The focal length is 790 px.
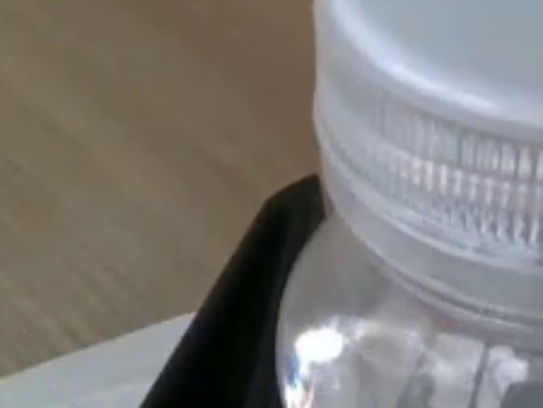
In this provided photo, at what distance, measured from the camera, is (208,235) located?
10.72 inches

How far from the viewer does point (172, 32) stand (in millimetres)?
344

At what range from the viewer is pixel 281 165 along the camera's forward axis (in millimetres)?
286

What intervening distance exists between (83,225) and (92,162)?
29mm

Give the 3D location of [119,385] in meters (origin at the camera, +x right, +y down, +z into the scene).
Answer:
(-0.043, 0.053, 0.242)

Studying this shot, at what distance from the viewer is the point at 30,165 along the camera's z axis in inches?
12.15

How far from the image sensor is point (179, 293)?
0.851ft

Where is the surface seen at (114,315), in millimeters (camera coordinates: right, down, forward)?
(-47, 35, 259)

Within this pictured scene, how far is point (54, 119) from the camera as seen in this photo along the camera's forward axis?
0.32 meters

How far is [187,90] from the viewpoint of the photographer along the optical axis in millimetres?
320

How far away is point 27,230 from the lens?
28.9 cm

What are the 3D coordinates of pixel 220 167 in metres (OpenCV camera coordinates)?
(-0.016, -0.013, 0.290)

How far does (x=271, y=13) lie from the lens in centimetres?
34.2
